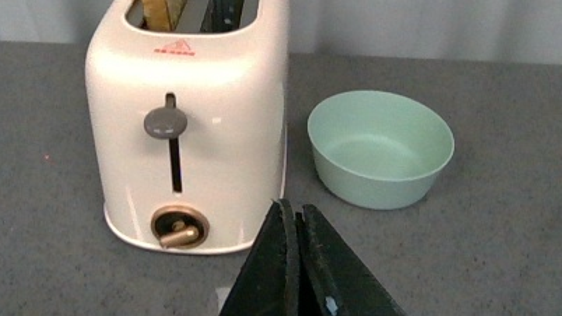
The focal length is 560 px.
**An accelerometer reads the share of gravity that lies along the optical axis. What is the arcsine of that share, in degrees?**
38

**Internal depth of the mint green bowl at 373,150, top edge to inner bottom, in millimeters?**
44

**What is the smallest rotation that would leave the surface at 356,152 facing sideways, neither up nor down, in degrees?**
83

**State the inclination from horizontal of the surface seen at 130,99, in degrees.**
80

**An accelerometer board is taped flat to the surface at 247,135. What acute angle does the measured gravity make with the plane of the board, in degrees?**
2

